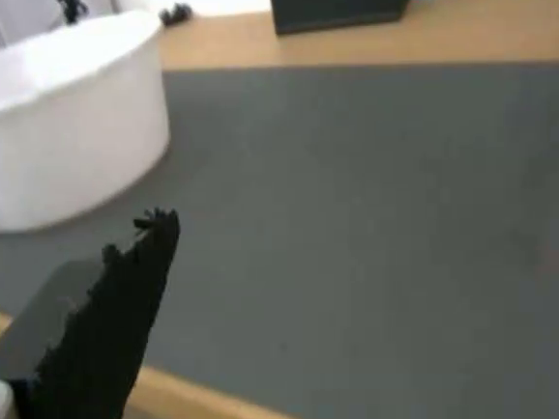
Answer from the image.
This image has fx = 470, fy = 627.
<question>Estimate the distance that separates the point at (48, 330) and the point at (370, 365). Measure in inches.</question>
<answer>approximately 7.1 inches</answer>
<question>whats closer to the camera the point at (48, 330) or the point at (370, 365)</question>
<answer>the point at (48, 330)</answer>
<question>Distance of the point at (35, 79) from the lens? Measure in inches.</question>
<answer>approximately 21.9 inches</answer>
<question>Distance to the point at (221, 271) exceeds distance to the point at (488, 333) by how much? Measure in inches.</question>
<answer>approximately 3.7 inches</answer>
